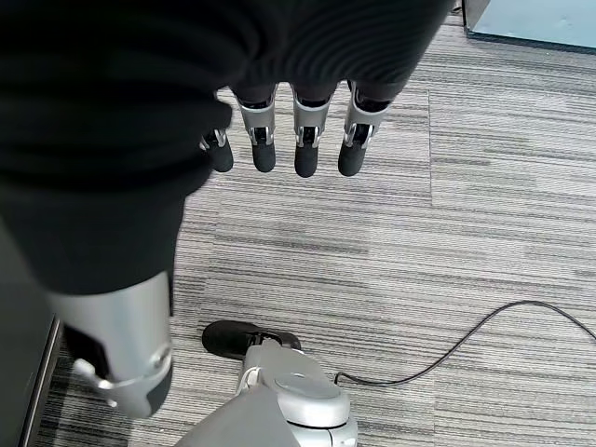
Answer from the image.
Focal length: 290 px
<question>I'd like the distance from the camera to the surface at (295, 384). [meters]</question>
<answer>~0.294 m</answer>
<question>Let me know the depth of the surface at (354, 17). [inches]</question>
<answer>~2.4 in</answer>
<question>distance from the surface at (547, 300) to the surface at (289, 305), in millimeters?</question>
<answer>~493 mm</answer>
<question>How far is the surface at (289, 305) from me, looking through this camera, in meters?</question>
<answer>~0.573 m</answer>
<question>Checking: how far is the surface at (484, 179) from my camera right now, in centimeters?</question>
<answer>~62.5 cm</answer>
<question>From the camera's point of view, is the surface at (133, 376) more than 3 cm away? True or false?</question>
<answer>true</answer>
